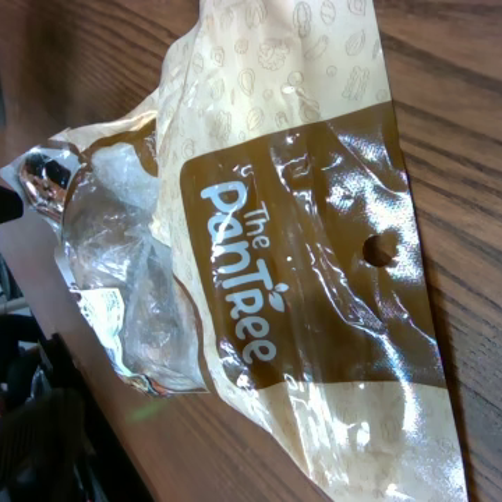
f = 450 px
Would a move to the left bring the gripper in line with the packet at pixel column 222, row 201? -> Yes
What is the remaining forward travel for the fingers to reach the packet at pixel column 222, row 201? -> 0.049 m forward.
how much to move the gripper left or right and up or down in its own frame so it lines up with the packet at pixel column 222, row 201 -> 0.022 m left / 0.031 m up.
